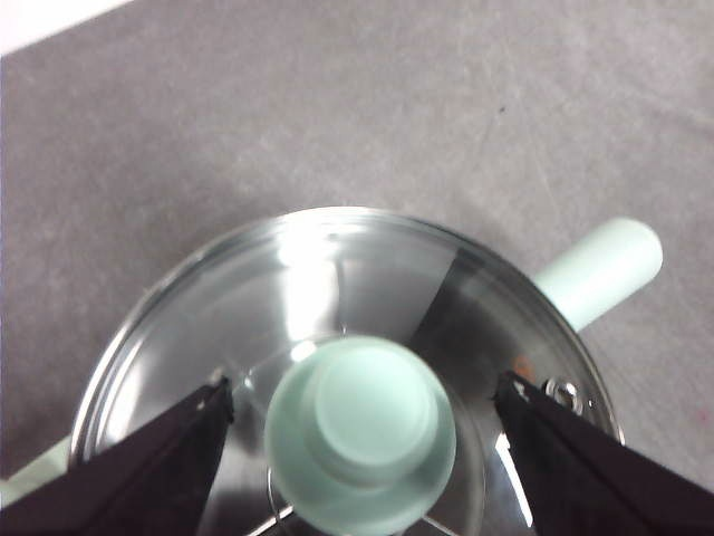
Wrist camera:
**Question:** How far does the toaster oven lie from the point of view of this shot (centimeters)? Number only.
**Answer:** no toaster oven in view

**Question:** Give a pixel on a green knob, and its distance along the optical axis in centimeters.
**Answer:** (359, 429), 11 centimetres

